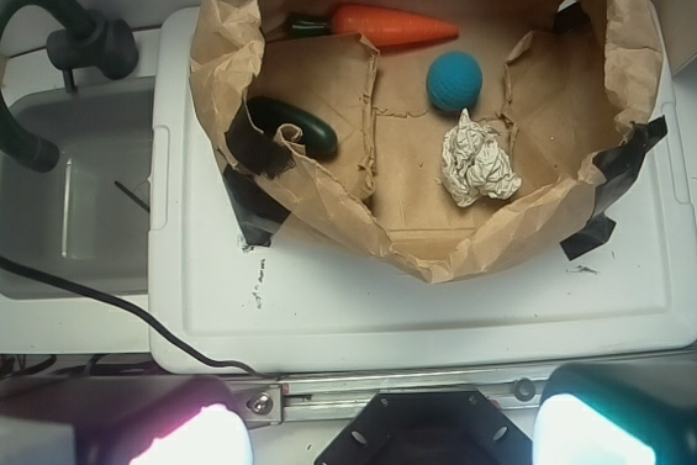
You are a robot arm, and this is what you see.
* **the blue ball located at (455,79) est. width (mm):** 38
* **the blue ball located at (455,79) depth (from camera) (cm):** 27.5
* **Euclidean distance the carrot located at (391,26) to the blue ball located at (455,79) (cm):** 6.8
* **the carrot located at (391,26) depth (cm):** 29.5
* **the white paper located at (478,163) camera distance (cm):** 26.7
